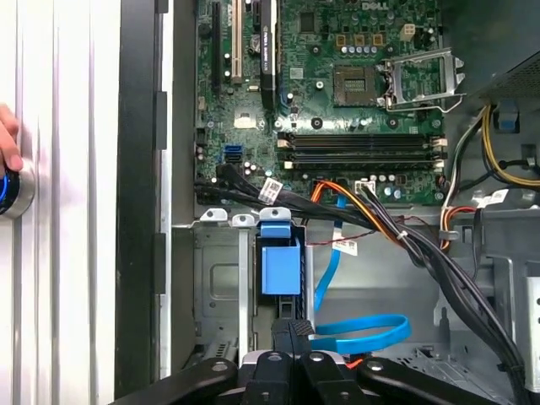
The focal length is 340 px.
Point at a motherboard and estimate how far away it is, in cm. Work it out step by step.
Pixel: (295, 80)
Edges: (197, 102), (432, 102)
Size in pixels = 432 - 197 = 235 px
Actual size ≈ 22.8 cm
Depth = focal length * actual size / size in pixels = 340 * 22.8 / 235 = 33.0 cm
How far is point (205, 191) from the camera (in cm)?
29.4
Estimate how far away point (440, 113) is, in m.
0.327
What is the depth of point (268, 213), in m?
0.185
